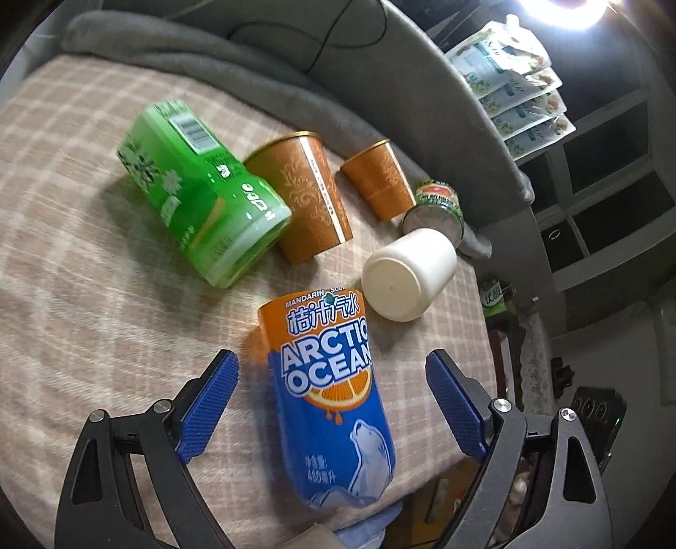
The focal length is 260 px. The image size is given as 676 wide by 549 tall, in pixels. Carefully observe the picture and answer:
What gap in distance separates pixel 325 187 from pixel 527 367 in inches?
48.36

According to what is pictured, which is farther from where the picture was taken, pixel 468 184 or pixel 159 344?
pixel 468 184

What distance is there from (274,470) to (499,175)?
1.703ft

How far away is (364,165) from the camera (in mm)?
265

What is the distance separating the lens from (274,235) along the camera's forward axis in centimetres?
13.3

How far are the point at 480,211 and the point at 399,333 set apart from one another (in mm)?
371

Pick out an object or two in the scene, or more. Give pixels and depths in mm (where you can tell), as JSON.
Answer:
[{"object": "orange soda bottle", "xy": [334, 397], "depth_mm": 113}, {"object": "checked blanket", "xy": [106, 296]}, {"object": "white cup", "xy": [410, 275], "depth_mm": 204}, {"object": "jar", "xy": [435, 209], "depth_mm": 294}]

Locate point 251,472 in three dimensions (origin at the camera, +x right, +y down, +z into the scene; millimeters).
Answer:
(-50, 118, 123)

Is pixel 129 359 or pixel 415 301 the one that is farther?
pixel 415 301

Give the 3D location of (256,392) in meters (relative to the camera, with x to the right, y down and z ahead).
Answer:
(-0.049, 0.070, 0.148)

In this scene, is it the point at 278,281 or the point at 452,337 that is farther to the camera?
the point at 452,337

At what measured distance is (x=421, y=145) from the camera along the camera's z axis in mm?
341

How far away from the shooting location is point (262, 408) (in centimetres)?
14.6

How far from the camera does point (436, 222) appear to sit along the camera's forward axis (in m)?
0.303

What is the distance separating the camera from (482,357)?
39.7 centimetres

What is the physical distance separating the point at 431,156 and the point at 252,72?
0.948 feet

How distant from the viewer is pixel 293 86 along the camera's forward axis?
9.25 inches

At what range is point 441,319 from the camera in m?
0.340
